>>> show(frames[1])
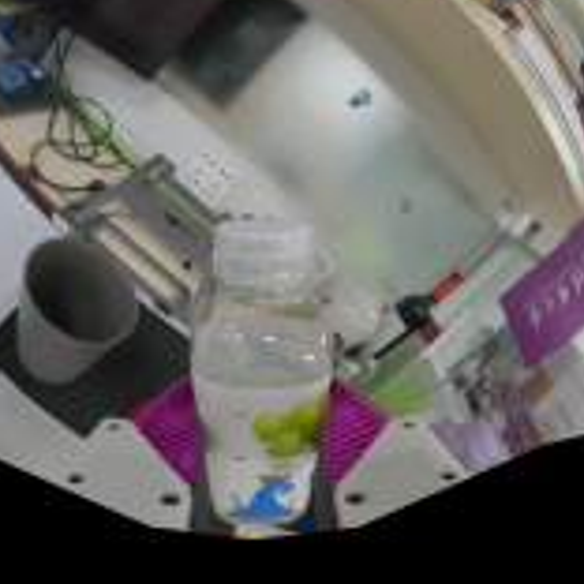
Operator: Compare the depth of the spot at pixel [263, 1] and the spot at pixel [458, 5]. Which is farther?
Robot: The spot at pixel [263, 1]
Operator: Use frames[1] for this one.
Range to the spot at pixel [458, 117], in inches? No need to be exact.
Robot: 18 inches
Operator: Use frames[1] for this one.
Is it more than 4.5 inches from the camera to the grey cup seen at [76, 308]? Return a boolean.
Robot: True
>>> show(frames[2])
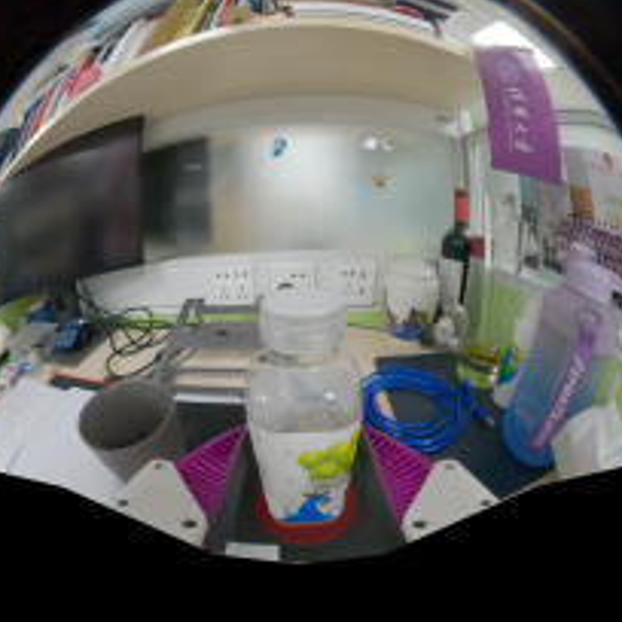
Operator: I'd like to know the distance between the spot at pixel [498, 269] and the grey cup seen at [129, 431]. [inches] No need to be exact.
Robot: 19 inches
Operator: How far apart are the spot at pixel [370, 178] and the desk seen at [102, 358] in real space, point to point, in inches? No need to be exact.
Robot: 25 inches
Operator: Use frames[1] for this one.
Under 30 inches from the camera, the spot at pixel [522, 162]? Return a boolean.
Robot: True
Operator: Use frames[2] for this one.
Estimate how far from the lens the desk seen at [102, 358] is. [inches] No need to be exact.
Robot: 15 inches
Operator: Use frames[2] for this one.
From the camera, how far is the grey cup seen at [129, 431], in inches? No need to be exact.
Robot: 7 inches
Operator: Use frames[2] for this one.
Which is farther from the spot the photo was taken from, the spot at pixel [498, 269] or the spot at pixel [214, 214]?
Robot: The spot at pixel [214, 214]
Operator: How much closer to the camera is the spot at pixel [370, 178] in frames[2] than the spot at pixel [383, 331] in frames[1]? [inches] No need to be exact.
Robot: 4 inches
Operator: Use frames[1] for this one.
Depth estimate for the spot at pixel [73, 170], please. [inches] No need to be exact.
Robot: 14 inches
